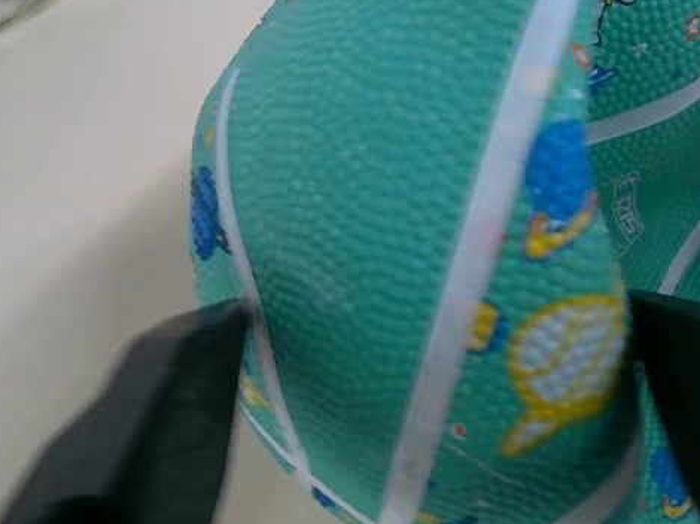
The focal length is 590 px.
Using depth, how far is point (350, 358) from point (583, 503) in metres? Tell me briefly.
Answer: Straight line: 0.039 metres.
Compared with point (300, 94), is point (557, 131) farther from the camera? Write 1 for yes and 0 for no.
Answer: 0
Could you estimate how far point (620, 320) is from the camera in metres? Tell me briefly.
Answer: I'd say 0.075 metres.
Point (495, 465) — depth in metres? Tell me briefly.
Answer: About 0.080 metres from the camera.
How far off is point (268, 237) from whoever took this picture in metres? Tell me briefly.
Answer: Somewhere near 0.094 metres.
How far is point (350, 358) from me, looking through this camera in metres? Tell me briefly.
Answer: It's 0.085 metres away.
